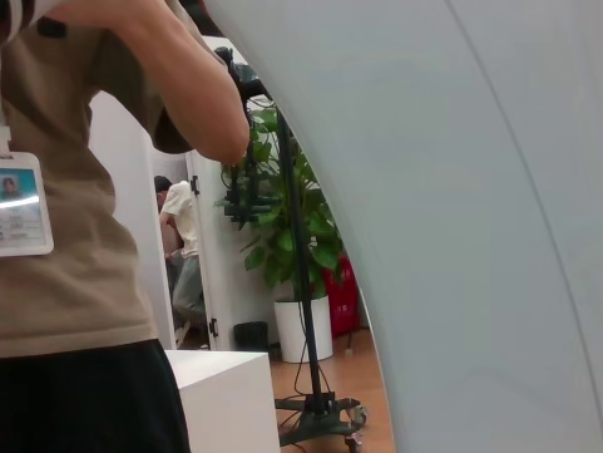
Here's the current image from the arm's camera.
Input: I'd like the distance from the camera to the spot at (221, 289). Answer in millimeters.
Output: about 4236 mm
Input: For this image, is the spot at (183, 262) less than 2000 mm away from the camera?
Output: no
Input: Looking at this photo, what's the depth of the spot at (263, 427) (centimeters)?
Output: about 222.1 cm
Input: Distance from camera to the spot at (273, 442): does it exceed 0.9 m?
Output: yes
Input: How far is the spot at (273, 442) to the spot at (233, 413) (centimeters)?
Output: about 20.2 cm
